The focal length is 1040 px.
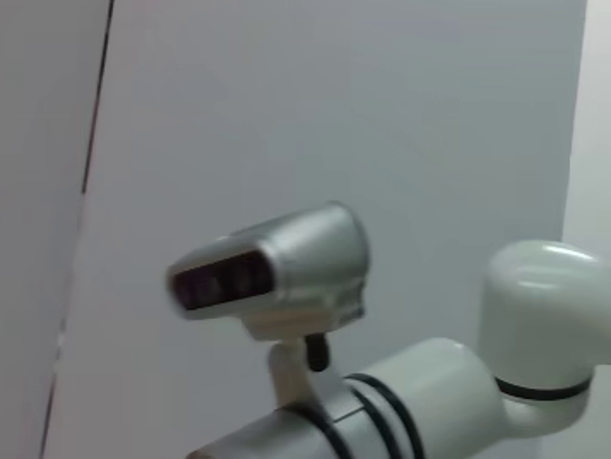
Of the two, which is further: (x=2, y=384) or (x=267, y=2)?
(x=267, y=2)

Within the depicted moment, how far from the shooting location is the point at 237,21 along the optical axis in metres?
0.893

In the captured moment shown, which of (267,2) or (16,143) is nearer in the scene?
(16,143)

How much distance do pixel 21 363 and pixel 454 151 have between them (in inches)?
14.98

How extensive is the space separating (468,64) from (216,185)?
22.8cm

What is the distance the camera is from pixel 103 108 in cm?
90.0

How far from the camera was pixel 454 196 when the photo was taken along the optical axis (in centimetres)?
83.2

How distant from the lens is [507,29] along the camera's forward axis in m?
0.850

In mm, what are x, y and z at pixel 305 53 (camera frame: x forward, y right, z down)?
(877, 0, -145)

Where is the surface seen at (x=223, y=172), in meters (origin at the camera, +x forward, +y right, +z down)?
(0.871, -0.068, -0.047)

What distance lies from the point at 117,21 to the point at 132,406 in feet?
1.076

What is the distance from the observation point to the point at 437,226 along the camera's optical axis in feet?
2.722

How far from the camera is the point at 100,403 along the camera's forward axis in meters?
0.855

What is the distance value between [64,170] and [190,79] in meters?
0.130

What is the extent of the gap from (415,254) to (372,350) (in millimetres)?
84

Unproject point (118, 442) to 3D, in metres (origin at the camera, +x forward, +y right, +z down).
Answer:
(0.846, -0.152, 0.174)

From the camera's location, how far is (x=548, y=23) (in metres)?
0.845

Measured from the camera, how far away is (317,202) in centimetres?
85.4

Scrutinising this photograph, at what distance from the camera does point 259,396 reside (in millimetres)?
831

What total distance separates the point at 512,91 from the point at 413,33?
0.312 ft

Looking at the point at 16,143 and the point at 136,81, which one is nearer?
the point at 16,143
